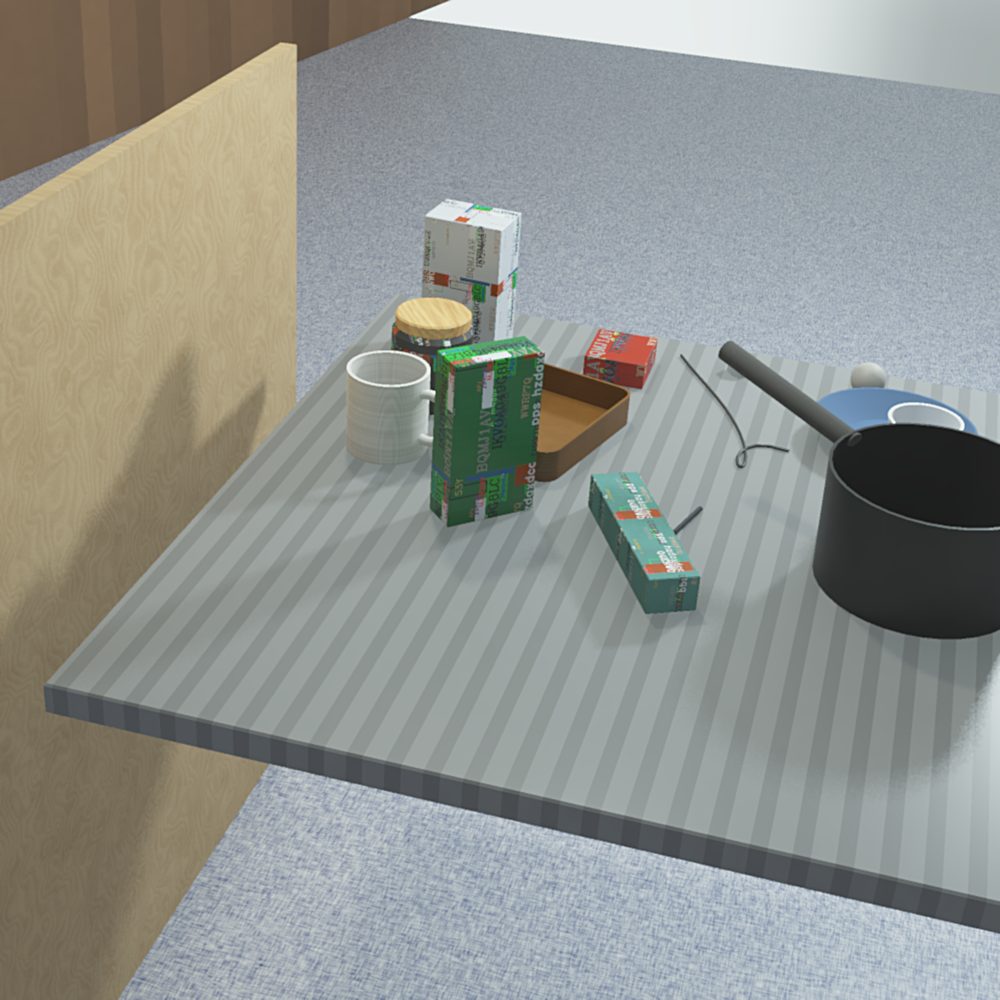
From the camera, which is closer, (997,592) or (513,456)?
(997,592)

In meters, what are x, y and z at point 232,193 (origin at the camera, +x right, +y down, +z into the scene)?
(-0.302, -0.346, 1.841)

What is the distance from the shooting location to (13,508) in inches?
58.61

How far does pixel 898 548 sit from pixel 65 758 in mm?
875

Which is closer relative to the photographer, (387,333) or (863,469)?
(863,469)

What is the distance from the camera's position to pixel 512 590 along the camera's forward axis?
4.825 ft

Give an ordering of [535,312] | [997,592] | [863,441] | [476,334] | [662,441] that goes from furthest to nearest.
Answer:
[535,312], [476,334], [662,441], [863,441], [997,592]

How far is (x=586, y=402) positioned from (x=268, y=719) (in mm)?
652

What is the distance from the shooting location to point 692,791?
1.242 metres

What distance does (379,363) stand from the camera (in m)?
1.690

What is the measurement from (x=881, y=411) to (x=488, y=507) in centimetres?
51.3

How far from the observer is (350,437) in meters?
1.666

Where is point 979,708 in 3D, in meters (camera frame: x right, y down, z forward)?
(0.400, 0.174, 1.358)

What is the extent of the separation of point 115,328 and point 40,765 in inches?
17.54

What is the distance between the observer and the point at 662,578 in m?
1.435

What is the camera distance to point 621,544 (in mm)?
1507

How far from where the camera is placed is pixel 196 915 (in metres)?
2.086
